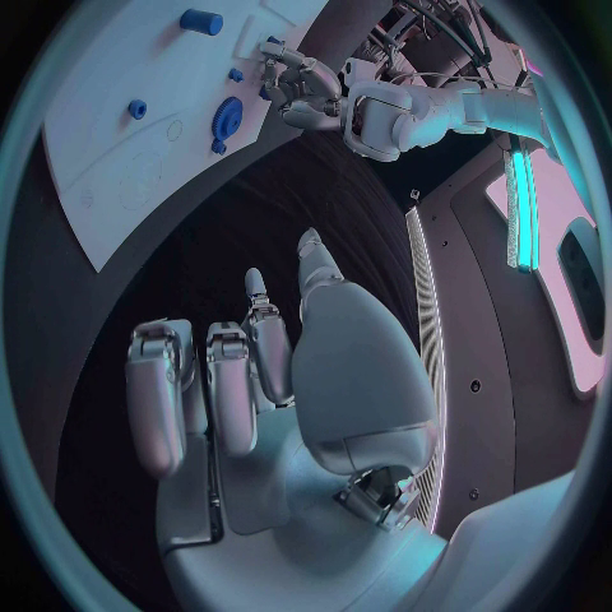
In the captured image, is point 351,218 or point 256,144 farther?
point 351,218

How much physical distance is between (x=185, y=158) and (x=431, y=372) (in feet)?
5.822

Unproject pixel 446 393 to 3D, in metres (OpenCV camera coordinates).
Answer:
(1.199, 0.575, 1.044)

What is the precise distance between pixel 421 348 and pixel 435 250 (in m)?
1.130

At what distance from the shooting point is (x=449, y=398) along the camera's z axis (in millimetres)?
1008

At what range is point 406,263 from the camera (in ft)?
5.884

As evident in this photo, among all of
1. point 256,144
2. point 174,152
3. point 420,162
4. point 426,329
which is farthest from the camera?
point 420,162

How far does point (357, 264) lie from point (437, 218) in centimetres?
190.6

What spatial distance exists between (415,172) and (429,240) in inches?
41.97

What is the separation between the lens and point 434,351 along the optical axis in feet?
4.225

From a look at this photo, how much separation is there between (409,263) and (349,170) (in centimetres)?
117.2

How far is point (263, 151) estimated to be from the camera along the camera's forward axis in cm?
44.4

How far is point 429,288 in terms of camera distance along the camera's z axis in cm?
162.6

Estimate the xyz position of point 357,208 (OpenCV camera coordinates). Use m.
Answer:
(0.515, -0.717, 1.427)

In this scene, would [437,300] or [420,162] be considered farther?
[420,162]

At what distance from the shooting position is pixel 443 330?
1.311 metres

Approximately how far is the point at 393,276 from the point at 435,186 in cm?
212.5

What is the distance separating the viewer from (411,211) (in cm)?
251.5

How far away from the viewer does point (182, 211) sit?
0.895 ft

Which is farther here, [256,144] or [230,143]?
[256,144]

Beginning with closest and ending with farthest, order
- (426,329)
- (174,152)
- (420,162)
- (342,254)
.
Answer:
(174,152) → (342,254) → (426,329) → (420,162)

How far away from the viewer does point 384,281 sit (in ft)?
4.380

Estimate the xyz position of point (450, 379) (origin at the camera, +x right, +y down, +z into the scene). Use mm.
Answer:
(1252, 491, 1067)
